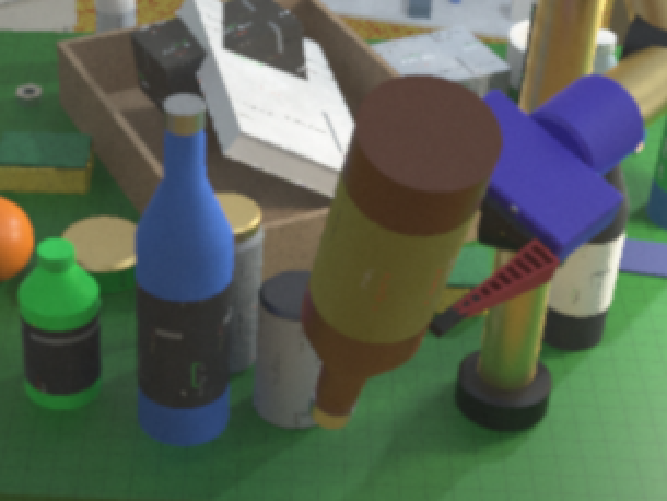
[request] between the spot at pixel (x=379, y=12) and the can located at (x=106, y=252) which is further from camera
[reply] the spot at pixel (x=379, y=12)
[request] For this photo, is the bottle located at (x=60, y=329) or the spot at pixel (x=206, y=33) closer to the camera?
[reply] the bottle located at (x=60, y=329)
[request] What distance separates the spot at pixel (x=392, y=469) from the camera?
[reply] 1.31 meters
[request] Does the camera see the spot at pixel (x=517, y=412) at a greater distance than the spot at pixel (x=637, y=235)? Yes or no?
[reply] no
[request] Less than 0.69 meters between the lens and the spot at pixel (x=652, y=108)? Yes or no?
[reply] no
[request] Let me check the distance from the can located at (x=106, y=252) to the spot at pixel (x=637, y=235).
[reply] 0.51 meters
